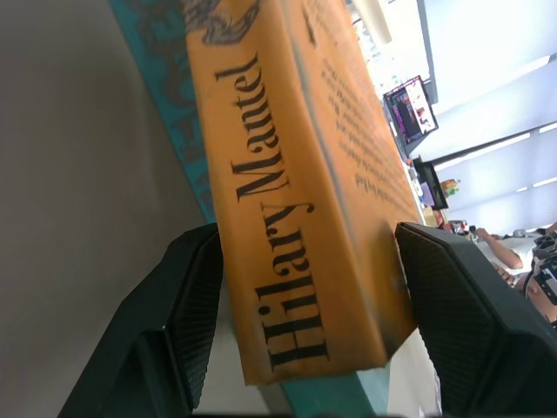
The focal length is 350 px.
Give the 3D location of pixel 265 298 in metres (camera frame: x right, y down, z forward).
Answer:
(-0.003, 0.018, 0.071)

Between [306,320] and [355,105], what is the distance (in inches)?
3.57

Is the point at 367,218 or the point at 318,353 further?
the point at 367,218

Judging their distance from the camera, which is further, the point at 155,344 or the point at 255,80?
the point at 255,80

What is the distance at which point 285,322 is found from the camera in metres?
0.070

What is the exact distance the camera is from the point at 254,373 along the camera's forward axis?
7.0 cm

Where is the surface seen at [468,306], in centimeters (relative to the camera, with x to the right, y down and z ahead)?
(3.6, 1.8, 6.5)

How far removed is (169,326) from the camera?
6.2 cm

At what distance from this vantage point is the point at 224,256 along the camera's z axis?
7.6 centimetres

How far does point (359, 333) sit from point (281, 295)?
0.056ft

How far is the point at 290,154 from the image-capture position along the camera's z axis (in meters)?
0.078

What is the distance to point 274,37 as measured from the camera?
0.278ft

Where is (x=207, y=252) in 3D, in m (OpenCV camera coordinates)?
(-0.017, 0.010, 0.085)

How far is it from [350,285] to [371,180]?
47 millimetres

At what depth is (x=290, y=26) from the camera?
8.9 centimetres

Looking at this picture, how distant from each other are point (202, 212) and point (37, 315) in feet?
0.215

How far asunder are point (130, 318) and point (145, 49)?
0.102 m

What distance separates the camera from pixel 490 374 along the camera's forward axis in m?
0.062

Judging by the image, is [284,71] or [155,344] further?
[284,71]

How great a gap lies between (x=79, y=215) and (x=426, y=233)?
0.088 m

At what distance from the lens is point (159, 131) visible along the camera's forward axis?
0.125 m
